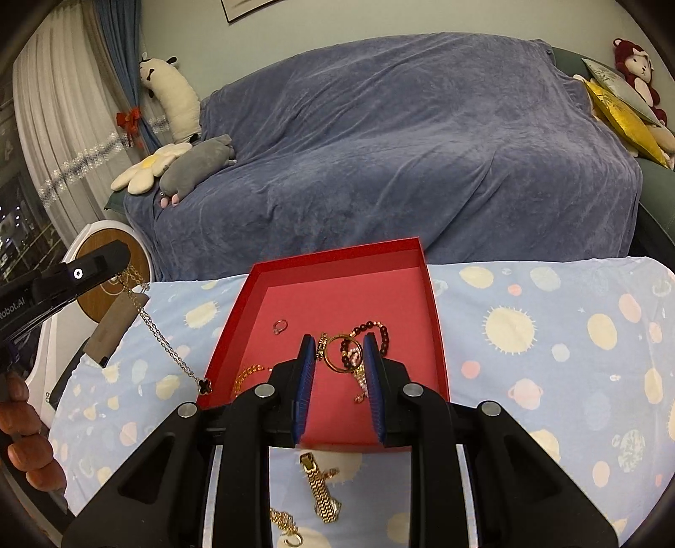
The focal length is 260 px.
Q1. Which of the spot at (x=508, y=170) and the spot at (x=483, y=114) is at the greater distance from the camera?
A1. the spot at (x=483, y=114)

Q2. Measure how far the spot at (x=508, y=170) and the spot at (x=350, y=164) are from each other.
A2. ~0.472 m

Q3. How far back from the lens is the spot at (x=342, y=260)?
A3. ~0.353 m

Q4. distance camera the spot at (x=176, y=400)
A4. ~0.271 m

Q5. what is distance of the spot at (x=350, y=164) to the camera
A5. ~0.736 m

Q6. the depth at the spot at (x=327, y=239)?
A6. ~0.817 m

Q7. How far from the spot at (x=483, y=114) is the spot at (x=176, y=400)?
A7. ~1.208 m

Q8. i need the depth for the spot at (x=369, y=216)
A8. ~0.742 m

